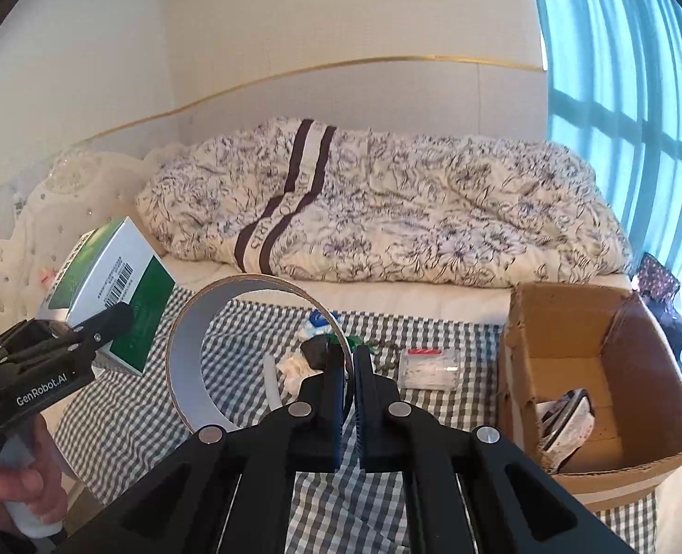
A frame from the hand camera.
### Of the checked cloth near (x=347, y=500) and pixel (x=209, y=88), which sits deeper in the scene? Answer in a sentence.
Pixel (x=209, y=88) is further away.

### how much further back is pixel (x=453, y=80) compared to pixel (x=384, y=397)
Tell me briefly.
About 34.1 inches.

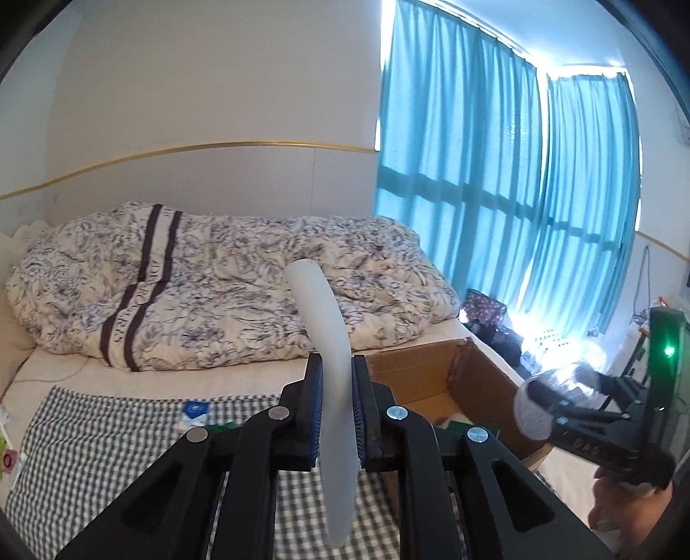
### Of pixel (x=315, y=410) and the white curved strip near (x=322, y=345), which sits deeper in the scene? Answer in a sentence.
The white curved strip near (x=322, y=345) is further away.

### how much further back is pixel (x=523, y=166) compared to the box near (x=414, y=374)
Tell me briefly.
About 40.9 inches.

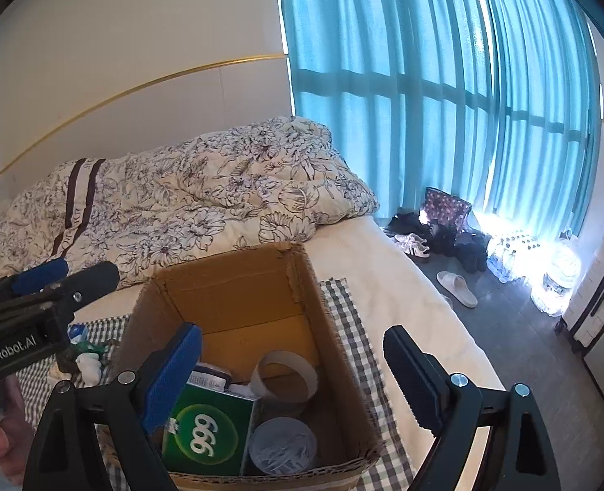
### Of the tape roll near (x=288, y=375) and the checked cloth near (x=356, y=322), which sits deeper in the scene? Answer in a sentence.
The checked cloth is further away.

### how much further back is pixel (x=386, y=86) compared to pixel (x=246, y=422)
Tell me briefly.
About 40.1 inches.

